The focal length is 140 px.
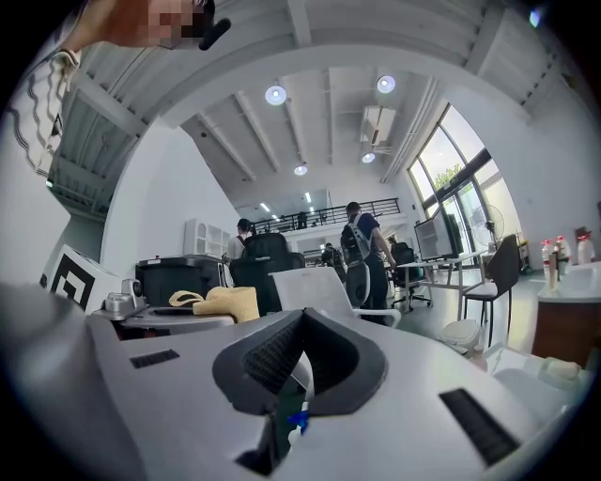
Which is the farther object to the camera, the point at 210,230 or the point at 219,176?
the point at 219,176

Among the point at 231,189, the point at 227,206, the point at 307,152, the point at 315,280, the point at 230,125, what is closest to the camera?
the point at 315,280

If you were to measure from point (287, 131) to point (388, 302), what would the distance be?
247.61 inches

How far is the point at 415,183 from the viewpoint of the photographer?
14.816ft

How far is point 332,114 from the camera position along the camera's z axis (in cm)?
378.4

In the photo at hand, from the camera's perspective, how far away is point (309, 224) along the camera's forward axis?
255.95 inches

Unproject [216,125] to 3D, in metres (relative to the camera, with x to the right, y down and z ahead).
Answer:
(-3.014, -4.071, 3.791)

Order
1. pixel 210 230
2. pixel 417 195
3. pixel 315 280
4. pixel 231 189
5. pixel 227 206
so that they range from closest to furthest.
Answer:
pixel 315 280 < pixel 210 230 < pixel 227 206 < pixel 417 195 < pixel 231 189

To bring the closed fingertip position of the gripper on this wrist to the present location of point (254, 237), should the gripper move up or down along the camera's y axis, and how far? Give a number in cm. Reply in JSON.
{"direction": "up", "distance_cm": 6.9}

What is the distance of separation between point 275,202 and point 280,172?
148.4cm

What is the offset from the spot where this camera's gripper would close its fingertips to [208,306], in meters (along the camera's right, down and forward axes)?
(-0.092, 0.018, 0.020)

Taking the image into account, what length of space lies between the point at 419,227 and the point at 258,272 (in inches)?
74.25

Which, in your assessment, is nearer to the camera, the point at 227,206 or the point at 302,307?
the point at 302,307

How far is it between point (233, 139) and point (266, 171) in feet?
7.065

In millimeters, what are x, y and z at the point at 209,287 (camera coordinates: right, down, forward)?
(-620, 322, 843)

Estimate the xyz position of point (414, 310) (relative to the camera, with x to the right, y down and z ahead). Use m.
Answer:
(1.714, 1.072, 1.676)

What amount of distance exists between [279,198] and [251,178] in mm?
1643

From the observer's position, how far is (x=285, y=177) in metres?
6.336

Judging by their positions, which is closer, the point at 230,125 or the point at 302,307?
the point at 302,307

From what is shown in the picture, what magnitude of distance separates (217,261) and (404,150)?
6.298 metres

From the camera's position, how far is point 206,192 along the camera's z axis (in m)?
2.556

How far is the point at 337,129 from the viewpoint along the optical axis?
174.62 inches

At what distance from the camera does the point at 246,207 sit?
6326mm

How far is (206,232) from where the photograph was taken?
7.267ft

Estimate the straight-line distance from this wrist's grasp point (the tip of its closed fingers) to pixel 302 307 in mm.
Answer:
677

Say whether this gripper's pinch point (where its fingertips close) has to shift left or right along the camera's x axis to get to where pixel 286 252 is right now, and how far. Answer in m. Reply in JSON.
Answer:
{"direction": "left", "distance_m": 0.085}

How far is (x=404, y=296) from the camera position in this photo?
7.663 feet
